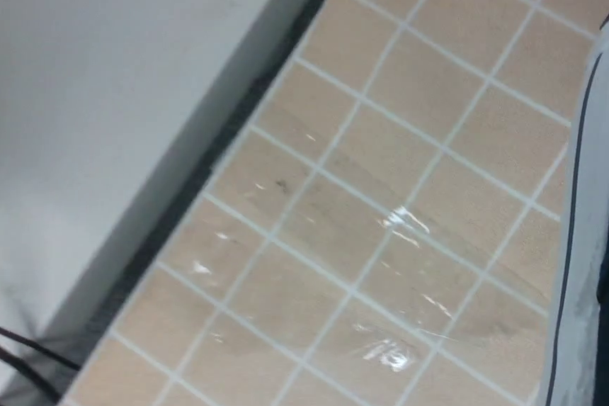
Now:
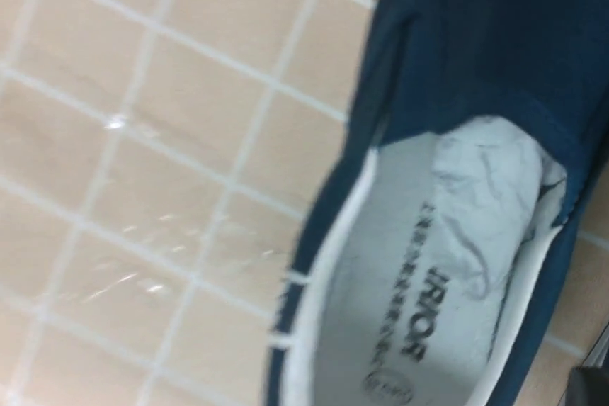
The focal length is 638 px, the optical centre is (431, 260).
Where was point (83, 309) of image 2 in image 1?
[338, 363]
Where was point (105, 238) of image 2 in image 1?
[367, 306]
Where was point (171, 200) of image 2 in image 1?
[427, 281]
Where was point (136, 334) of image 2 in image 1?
[379, 389]
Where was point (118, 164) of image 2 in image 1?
[388, 249]
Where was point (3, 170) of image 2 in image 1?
[292, 243]
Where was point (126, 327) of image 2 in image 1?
[372, 382]
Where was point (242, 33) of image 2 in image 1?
[505, 159]
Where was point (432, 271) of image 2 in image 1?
out of view
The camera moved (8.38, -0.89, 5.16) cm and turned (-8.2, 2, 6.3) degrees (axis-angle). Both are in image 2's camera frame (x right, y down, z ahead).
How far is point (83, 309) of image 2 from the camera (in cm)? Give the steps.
Same point in image 1: (338, 363)
Lens distortion: small
Without the rotation = (338, 363) rotated by (8.2, -2, -6.3) degrees = (323, 282)
Parallax in x = 323 - 83 = 240 px
Pixels from centre = 323 - 431 = -108 px
Depth = (focal length · move right - pixels from centre · move ahead) / parallax = (638 · 8.38 - (-108) · 5.16) / 240 = (5346.44 - (-557.28)) / 240 = 5903.72 / 240 = 24.6 cm
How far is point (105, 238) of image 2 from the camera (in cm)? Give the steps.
Same point in image 1: (367, 306)
Lens distortion: small
Without the rotation = (367, 306) rotated by (8.2, -2, -6.3) degrees = (345, 223)
Parallax in x = 345 - 105 = 240 px
Pixels from centre = 345 - 431 = -86 px
Depth = (focal length · move right - pixels from centre · move ahead) / parallax = (638 · 8.38 - (-86) · 5.16) / 240 = (5346.44 - (-443.76)) / 240 = 5790.2 / 240 = 24.1 cm
